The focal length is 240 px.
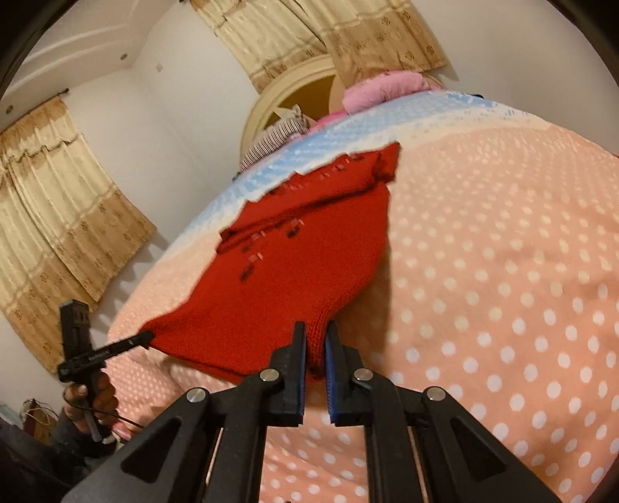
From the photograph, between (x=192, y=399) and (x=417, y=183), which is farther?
(x=417, y=183)

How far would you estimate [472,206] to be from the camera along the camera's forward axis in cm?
18.3

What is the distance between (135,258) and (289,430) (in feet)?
6.643

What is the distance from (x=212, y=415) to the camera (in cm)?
6.4

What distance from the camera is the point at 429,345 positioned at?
0.440 ft

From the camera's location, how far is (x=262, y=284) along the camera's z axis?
0.276 m

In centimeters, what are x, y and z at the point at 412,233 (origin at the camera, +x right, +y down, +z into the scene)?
(9.3, -3.0, 20.4)

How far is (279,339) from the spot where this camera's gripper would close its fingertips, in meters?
0.080

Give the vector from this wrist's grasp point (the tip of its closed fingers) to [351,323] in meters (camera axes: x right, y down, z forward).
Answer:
(0.029, 0.007, 0.048)

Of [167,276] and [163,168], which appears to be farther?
[163,168]

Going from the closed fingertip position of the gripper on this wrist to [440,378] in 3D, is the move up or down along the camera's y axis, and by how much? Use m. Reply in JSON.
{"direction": "down", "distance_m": 0.030}

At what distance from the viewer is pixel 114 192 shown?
140.5cm

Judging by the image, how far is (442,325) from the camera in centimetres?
13.7

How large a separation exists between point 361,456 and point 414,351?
3.26 inches

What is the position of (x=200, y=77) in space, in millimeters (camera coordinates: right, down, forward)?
(-1067, -1820, 1564)

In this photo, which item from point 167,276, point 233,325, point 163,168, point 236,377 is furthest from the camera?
point 163,168

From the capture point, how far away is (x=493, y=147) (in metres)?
0.240

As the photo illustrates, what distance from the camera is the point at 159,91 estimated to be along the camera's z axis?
167.4 cm

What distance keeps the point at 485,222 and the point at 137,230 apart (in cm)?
215.0

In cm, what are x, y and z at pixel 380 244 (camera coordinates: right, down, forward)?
(6.3, -2.0, 21.1)

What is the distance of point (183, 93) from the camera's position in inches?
66.43

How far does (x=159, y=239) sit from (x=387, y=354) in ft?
7.139

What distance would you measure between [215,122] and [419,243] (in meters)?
2.433

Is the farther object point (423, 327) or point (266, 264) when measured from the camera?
point (266, 264)

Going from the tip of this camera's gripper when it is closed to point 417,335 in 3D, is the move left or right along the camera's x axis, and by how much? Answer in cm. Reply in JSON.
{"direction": "right", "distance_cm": 7.0}

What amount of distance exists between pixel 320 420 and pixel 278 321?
4.04 inches

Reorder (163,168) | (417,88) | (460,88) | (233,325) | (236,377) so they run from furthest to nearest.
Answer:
(163,168), (460,88), (417,88), (233,325), (236,377)
